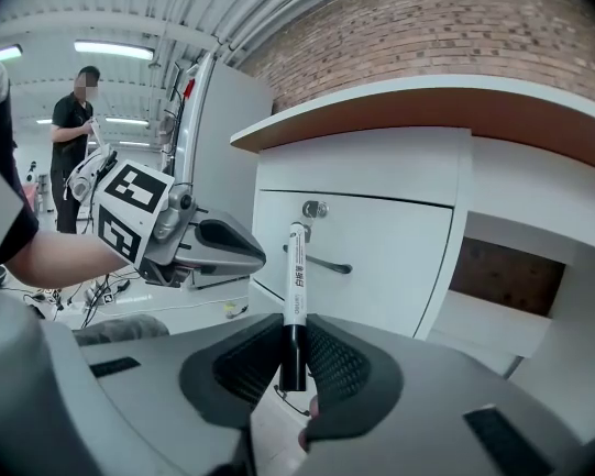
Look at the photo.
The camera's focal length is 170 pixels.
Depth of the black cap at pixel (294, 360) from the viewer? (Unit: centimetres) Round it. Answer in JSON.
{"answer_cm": 10}
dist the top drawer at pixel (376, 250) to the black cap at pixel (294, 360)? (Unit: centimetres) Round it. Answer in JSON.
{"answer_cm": 14}
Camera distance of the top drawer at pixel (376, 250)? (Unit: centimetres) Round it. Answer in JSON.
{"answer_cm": 17}
